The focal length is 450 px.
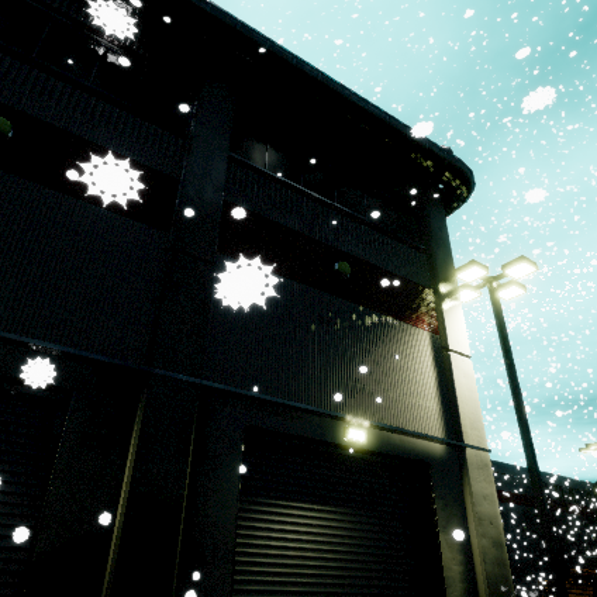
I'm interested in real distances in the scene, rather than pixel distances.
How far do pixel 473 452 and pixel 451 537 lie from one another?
215cm

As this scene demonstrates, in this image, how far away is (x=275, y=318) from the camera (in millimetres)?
9769

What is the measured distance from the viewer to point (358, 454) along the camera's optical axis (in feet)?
33.4

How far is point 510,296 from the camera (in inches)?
578

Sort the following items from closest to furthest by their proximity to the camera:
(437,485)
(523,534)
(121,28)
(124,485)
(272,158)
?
1. (121,28)
2. (124,485)
3. (437,485)
4. (272,158)
5. (523,534)

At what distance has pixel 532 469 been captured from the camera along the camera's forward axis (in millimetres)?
11399

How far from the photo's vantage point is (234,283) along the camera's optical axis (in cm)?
135

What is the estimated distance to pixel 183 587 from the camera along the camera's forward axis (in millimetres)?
6619

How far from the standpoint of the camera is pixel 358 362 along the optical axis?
10728 mm

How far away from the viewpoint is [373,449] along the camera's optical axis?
9927 millimetres

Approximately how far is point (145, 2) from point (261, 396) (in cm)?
933

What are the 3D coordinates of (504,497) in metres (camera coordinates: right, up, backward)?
(18.17, -17.80, -42.12)

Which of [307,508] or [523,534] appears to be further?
[523,534]

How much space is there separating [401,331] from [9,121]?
9.96 metres

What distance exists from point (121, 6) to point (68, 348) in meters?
9.12

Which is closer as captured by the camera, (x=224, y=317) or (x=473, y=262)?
(x=224, y=317)

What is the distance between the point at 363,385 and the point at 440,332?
3632mm

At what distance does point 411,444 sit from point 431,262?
5.79m

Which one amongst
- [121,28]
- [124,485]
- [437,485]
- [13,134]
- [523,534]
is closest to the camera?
[121,28]

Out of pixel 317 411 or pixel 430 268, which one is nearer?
pixel 317 411

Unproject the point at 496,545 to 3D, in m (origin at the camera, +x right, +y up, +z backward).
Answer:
(4.42, -5.59, -10.65)

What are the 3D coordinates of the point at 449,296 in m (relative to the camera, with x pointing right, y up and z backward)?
(4.39, 0.04, -13.76)

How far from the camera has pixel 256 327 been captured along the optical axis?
30.8 feet
